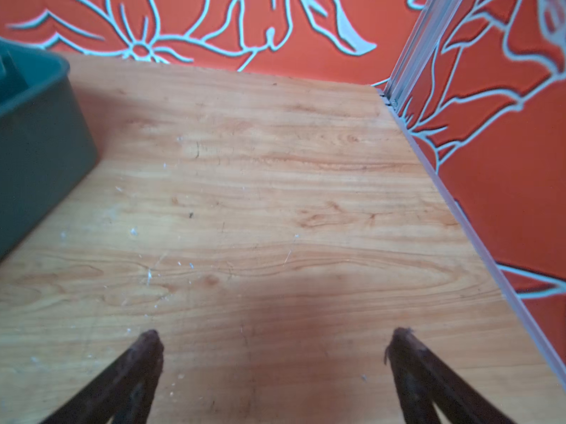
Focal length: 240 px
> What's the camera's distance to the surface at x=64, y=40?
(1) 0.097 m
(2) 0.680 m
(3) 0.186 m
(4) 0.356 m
4
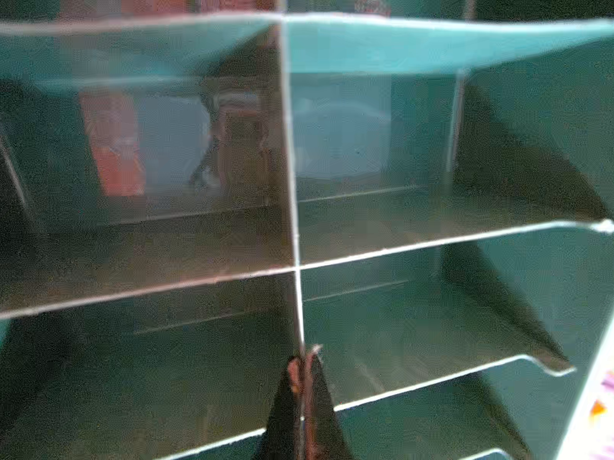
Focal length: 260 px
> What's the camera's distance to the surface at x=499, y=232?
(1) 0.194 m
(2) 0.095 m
2
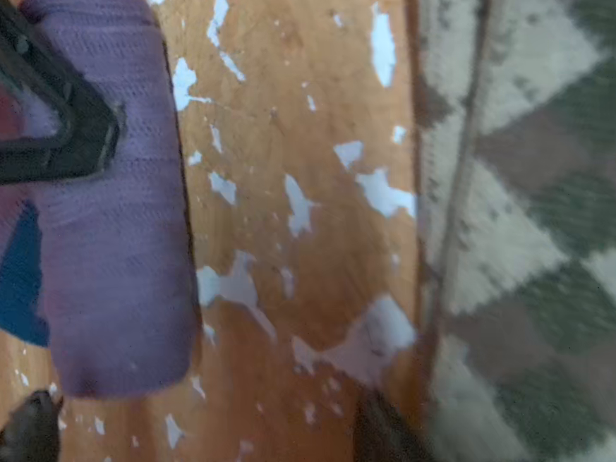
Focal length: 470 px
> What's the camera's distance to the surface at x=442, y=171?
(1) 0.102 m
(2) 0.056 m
1
